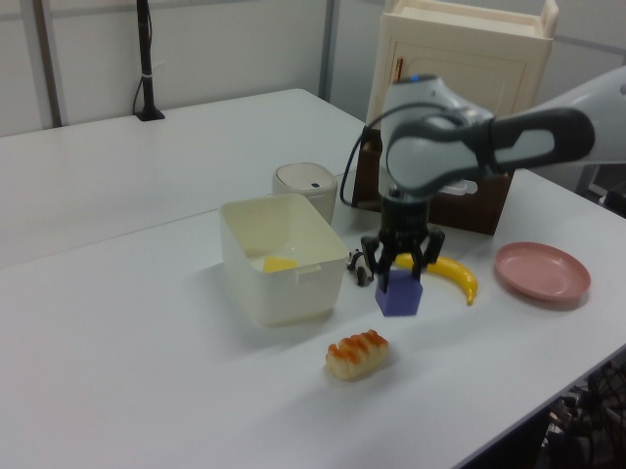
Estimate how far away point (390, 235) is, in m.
0.948
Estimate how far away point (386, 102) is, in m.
0.855
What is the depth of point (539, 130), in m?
0.644
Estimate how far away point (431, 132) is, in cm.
72.6
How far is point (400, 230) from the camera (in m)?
0.923
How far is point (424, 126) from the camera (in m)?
0.738
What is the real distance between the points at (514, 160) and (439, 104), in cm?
18.4
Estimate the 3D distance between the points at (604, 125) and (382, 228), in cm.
39.4
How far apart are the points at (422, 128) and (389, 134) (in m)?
0.130
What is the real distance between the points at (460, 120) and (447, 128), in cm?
5.4
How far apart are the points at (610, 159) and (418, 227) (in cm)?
32.9
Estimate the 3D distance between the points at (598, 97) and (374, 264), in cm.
43.7
